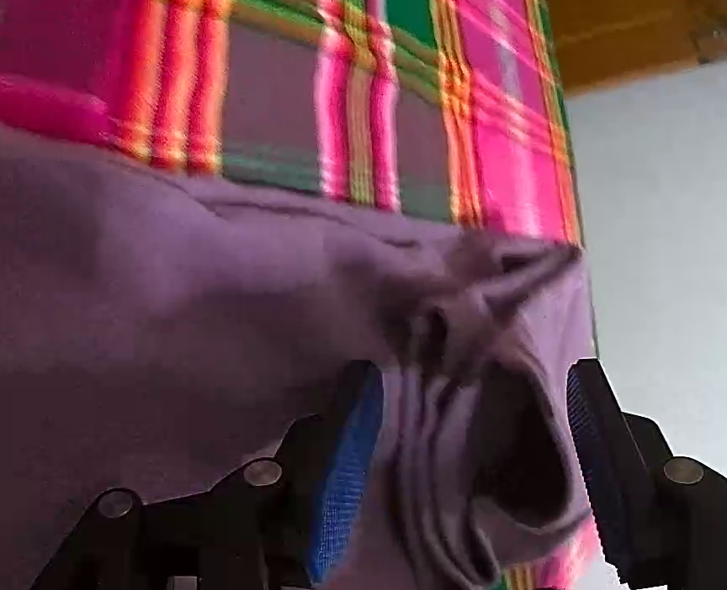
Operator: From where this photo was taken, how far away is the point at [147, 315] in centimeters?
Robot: About 9.4 cm
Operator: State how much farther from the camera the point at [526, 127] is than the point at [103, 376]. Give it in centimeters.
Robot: About 20.0 cm
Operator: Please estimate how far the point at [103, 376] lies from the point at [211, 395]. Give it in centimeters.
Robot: About 2.4 cm
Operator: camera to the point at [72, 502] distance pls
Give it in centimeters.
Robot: About 8.1 cm
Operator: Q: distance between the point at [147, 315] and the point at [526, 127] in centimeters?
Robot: About 26.0 cm
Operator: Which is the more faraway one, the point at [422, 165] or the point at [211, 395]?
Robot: The point at [422, 165]
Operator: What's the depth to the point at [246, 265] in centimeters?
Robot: About 10.9 cm
